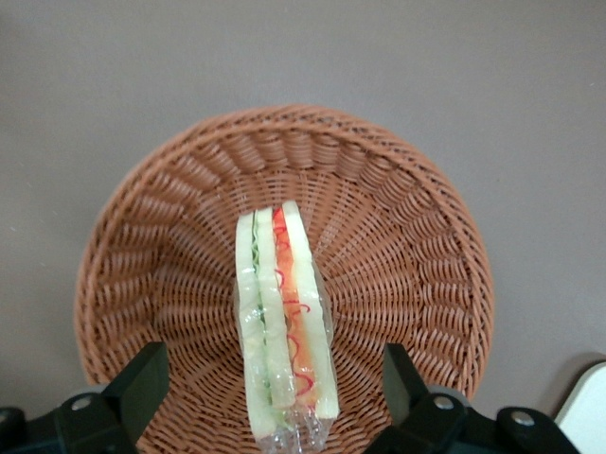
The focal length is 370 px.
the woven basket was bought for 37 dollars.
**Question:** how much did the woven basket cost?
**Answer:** the woven basket cost 37 dollars.

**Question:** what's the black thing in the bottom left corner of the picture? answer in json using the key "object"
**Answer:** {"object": "gripper finger"}

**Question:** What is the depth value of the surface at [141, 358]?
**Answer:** ~5.2 inches

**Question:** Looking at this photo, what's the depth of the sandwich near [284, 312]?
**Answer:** ~8.3 inches

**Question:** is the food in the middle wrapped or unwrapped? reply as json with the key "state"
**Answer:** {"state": "wrapped"}

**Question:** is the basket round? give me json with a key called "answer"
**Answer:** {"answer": "yes"}

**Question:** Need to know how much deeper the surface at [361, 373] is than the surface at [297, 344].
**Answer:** ~4.1 inches

